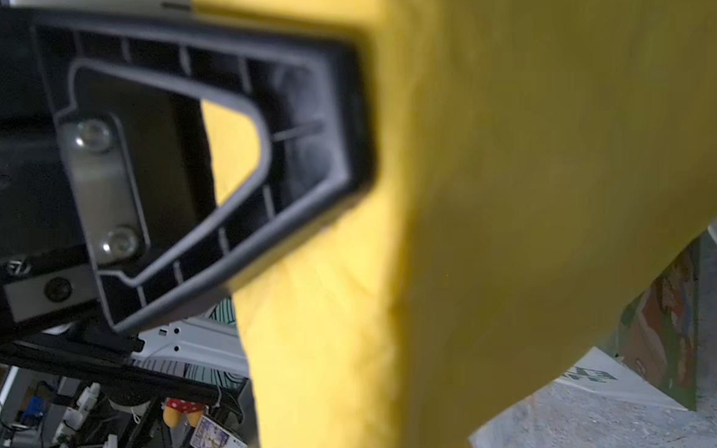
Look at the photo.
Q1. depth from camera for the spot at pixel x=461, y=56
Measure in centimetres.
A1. 5.0 cm

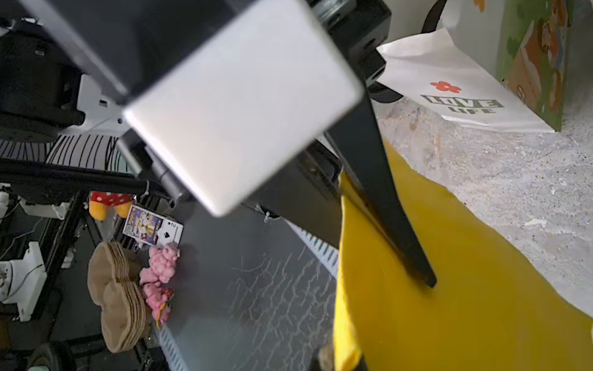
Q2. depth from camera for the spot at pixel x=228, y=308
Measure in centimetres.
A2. 73.8 cm

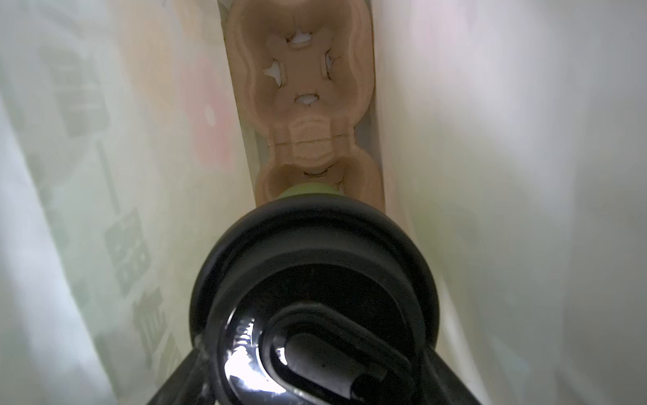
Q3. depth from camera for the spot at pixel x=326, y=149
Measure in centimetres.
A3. 21.5 cm

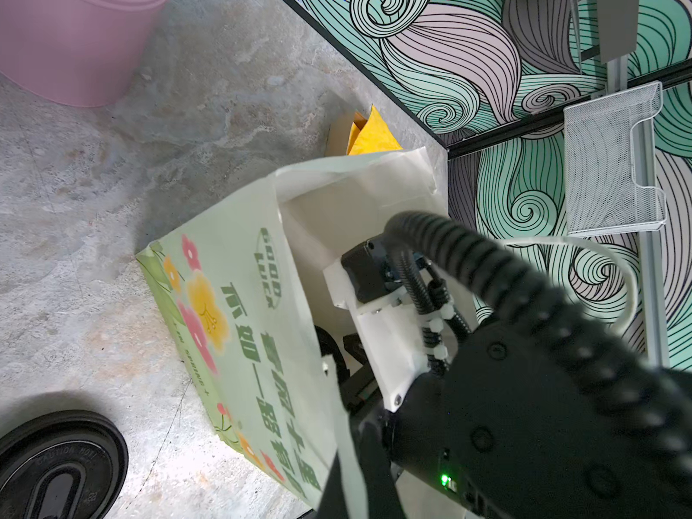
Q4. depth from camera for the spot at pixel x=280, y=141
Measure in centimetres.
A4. 43.0 cm

